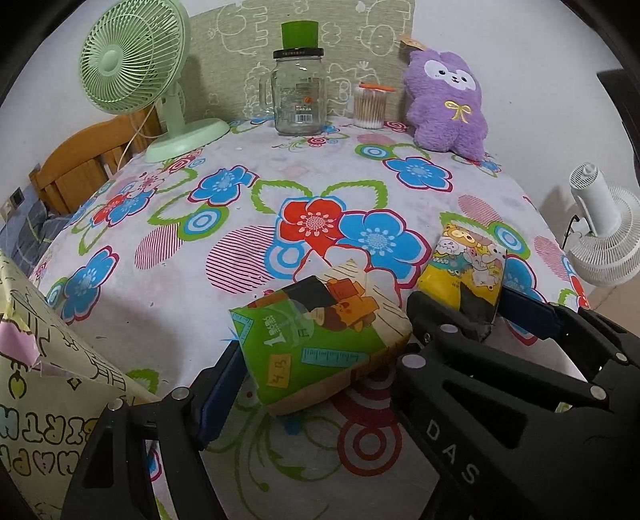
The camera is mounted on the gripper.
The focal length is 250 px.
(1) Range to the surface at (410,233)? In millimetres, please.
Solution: 179 mm
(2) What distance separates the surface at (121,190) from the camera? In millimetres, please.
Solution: 264 mm
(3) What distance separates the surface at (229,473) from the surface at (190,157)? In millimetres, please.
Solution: 385 mm
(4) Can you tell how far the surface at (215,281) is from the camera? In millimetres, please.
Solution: 152 mm
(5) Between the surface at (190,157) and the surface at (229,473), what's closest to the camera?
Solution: The surface at (229,473)
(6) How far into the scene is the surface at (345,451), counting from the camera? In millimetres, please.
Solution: 91 mm
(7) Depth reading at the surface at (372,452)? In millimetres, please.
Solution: 90 mm
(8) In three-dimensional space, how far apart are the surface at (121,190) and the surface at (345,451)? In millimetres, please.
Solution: 422 mm
